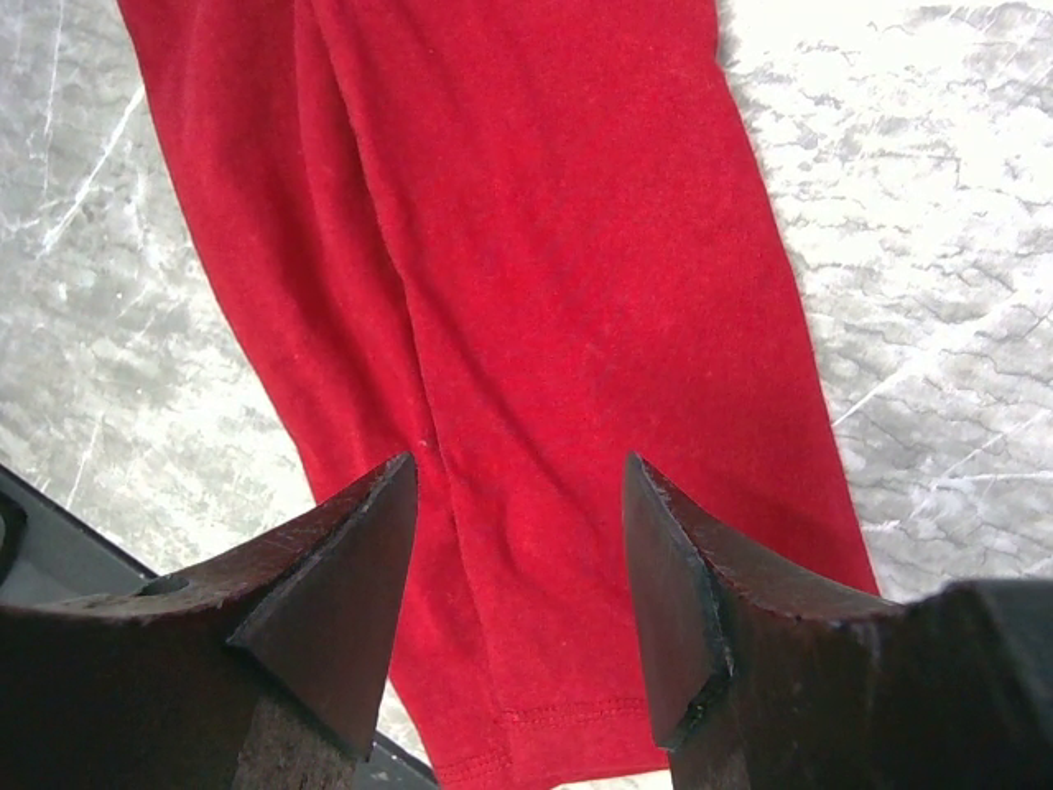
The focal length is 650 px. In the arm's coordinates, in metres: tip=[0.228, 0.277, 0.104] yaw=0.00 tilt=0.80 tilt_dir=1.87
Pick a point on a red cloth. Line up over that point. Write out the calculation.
Red cloth: at (484, 231)
Going straight down, the gripper lands at: (597, 414)
Error right in the image: about -0.041 m
Error up in the image: about 0.065 m
Image right, in the arm's axes = (cos(yaw), sin(yaw)) = (cos(0.00), sin(0.00)) = (1.000, 0.000)
Image up, in the arm's axes = (-sin(yaw), cos(yaw)) = (0.000, 1.000)
Move = error right * image right + error up * image up = -0.041 * (1.000, 0.000) + 0.065 * (0.000, 1.000) = (-0.041, 0.065) m
Goal = tip + move = (0.228, 0.277) + (-0.041, 0.065) = (0.187, 0.342) m
Length of the move = sqrt((-0.041)^2 + 0.065^2) = 0.077 m
Lined up to begin with (within 0.02 m)? 0.077 >= 0.02, so no
